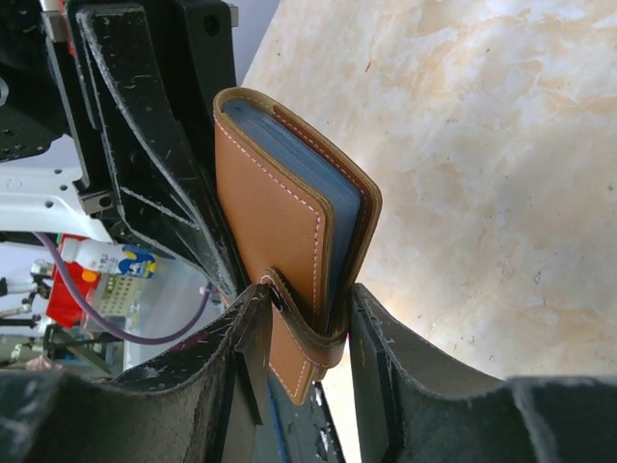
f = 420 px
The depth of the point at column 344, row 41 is 0.396 meters.
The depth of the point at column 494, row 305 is 0.211 meters.
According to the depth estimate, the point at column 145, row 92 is 0.162 meters from the camera.
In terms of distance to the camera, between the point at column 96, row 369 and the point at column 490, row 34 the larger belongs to the point at column 96, row 369.
